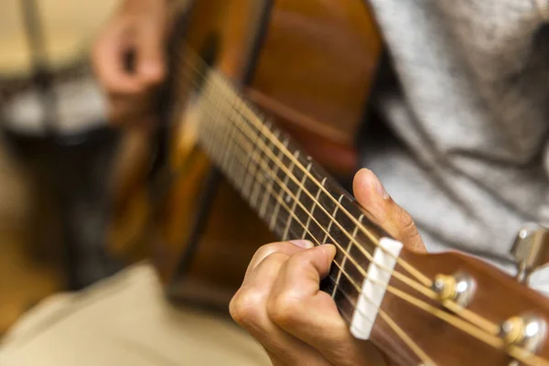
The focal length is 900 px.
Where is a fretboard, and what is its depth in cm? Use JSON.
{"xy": [283, 181], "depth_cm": 54.4}
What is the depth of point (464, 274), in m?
0.40
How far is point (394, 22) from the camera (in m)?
0.62
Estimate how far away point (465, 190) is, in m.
0.61
